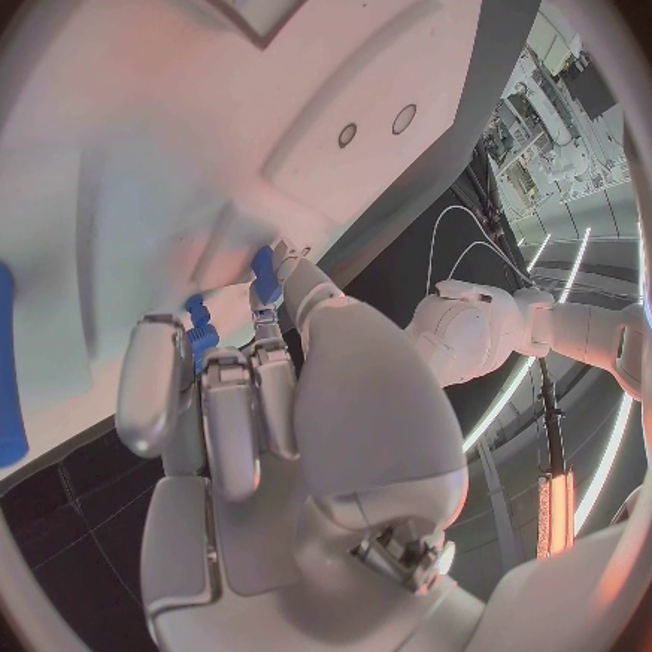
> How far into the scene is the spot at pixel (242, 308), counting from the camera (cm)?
Depth: 20 cm.
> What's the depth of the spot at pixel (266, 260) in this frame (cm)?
Approximately 12 cm.
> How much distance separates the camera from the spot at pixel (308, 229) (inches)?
6 in from the camera.
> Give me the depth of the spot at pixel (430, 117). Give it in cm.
Depth: 12 cm.
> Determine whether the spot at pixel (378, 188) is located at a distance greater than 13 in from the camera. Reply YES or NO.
NO
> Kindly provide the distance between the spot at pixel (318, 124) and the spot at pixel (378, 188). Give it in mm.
My estimate is 125 mm.
